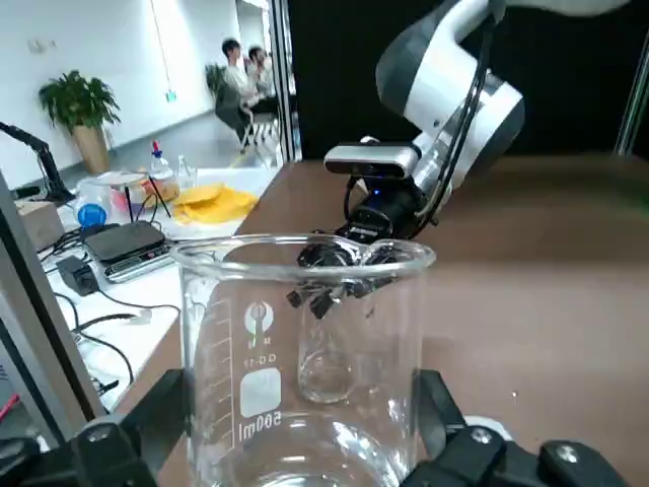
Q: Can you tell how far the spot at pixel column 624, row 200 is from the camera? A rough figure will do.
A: About 37 inches
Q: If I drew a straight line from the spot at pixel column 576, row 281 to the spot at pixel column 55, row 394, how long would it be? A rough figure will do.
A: About 29 inches
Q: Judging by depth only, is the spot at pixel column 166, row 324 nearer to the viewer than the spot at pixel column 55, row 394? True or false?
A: False
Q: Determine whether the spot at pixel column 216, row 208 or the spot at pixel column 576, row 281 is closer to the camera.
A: The spot at pixel column 576, row 281
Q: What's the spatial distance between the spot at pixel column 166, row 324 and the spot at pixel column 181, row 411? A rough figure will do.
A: About 21 inches
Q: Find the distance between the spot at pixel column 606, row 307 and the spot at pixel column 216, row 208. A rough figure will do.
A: About 34 inches
